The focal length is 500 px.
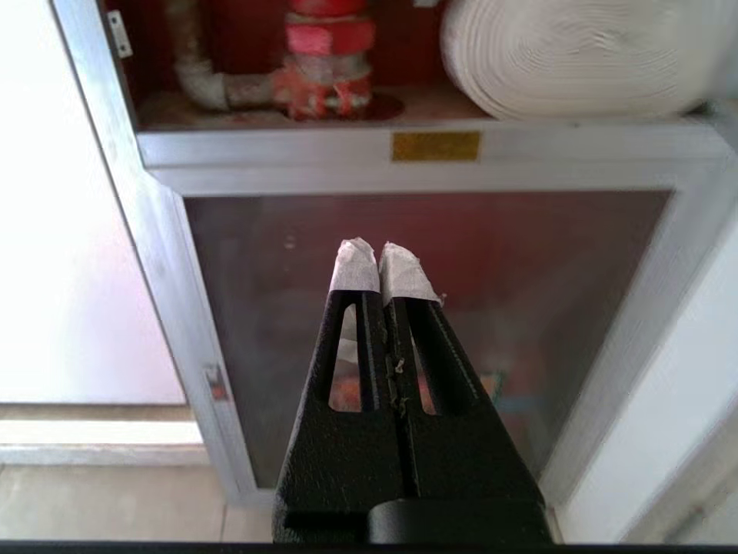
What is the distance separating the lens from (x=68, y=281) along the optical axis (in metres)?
0.910

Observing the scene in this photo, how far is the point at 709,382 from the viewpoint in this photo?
0.634 metres

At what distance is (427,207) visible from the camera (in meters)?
0.568

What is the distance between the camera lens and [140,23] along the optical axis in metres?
0.517

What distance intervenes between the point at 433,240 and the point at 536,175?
0.133m

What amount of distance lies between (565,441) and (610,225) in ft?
1.521

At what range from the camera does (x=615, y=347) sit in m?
0.727

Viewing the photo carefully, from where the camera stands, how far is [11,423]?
1158 mm

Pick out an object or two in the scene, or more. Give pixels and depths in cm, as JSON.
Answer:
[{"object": "small brass plate", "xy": [434, 146], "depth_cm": 51.6}]

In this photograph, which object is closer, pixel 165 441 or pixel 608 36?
pixel 608 36

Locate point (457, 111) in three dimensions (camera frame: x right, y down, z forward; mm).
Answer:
(93, -176, 540)

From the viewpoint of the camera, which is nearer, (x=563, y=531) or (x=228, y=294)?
(x=228, y=294)

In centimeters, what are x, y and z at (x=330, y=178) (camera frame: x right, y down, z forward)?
(-4.1, -10.5, 53.7)

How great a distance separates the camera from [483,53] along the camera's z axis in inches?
19.32

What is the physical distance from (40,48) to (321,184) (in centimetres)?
45.8

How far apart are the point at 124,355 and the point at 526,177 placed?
0.907 metres

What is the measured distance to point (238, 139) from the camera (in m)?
0.506

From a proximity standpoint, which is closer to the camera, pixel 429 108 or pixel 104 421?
pixel 429 108
